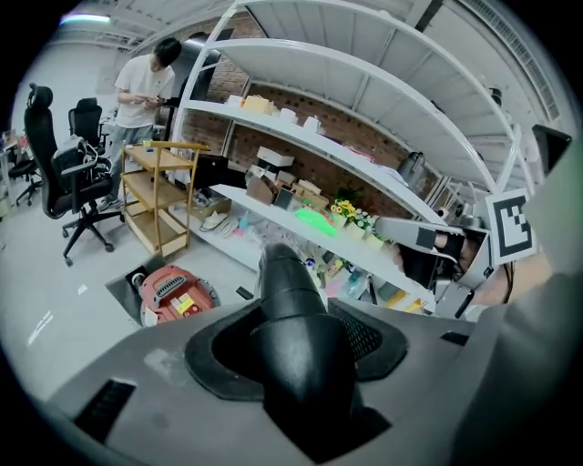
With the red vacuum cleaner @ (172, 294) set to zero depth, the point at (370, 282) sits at 103 cm.
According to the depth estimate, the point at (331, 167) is 113 cm from the camera.
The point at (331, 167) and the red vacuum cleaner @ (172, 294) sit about 131 cm from each other.
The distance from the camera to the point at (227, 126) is 112 cm.
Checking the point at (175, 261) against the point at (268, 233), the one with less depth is the point at (175, 261).
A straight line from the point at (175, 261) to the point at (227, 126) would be 135 cm long.
